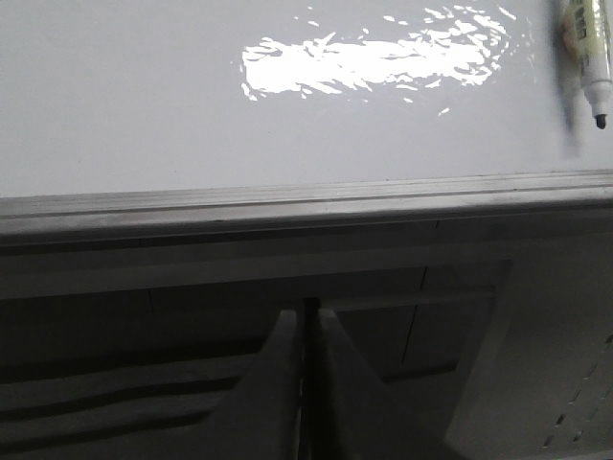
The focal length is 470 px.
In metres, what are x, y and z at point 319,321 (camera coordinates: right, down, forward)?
(0.003, 0.025, 0.105)

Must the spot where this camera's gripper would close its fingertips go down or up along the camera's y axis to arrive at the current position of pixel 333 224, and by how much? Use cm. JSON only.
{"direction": "up", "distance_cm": 2.6}

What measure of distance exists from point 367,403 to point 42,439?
1.189ft

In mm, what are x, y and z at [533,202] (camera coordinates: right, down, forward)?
(122, -5, 257)

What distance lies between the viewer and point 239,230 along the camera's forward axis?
0.766 feet

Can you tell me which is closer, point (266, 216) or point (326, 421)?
point (326, 421)

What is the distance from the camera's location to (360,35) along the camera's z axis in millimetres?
263

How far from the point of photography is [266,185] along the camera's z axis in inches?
9.52

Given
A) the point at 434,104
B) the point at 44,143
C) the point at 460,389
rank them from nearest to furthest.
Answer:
the point at 44,143 → the point at 434,104 → the point at 460,389

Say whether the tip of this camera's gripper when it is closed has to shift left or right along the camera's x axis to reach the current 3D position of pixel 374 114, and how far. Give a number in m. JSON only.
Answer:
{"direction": "right", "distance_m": 0.037}

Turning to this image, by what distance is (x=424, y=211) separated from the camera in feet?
0.808

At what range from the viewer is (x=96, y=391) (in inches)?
12.86

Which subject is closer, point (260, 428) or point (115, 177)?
point (260, 428)

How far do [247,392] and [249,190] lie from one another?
0.551 feet

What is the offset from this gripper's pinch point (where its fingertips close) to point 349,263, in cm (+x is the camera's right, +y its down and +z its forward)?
(2.5, -0.2, 16.2)

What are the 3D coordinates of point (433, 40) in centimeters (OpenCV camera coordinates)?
(7.1, -9.6, 26.9)

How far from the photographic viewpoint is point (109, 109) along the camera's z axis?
0.773 feet

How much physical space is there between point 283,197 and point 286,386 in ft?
0.541

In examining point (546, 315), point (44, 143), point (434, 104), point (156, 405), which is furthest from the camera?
point (546, 315)

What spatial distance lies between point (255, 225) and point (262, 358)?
0.482 feet

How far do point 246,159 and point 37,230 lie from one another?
0.330 feet

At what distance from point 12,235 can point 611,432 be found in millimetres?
688

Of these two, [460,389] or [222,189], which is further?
[460,389]

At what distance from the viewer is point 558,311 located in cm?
39.3

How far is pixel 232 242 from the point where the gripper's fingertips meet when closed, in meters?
0.134

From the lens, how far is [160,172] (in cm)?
23.4

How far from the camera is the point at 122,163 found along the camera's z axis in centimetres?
23.2
